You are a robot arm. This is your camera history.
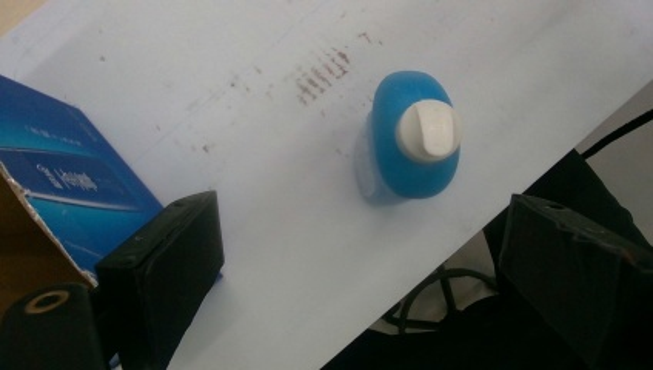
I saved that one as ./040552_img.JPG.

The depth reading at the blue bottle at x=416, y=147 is 17 centimetres.
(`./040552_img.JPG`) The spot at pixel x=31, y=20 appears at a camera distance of 37 centimetres.
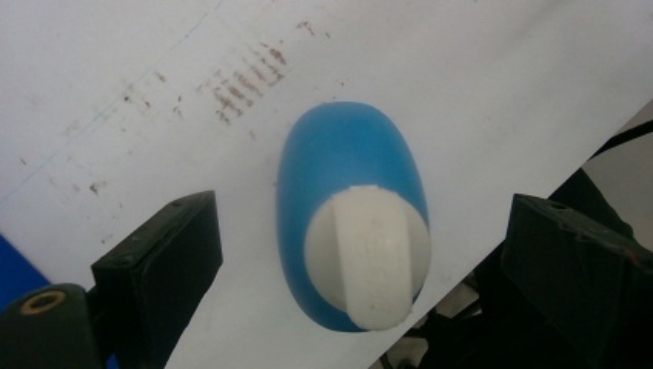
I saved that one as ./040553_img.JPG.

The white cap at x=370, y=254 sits 8 centimetres from the camera.
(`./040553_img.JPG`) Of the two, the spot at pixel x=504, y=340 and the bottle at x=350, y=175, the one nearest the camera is the bottle at x=350, y=175.
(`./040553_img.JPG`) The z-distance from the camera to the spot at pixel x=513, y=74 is 28 centimetres.
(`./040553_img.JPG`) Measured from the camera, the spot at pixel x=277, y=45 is 27 centimetres away.
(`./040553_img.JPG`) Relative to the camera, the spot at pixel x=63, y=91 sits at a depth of 26 centimetres.
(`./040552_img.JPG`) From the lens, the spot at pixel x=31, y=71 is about 37 centimetres away.
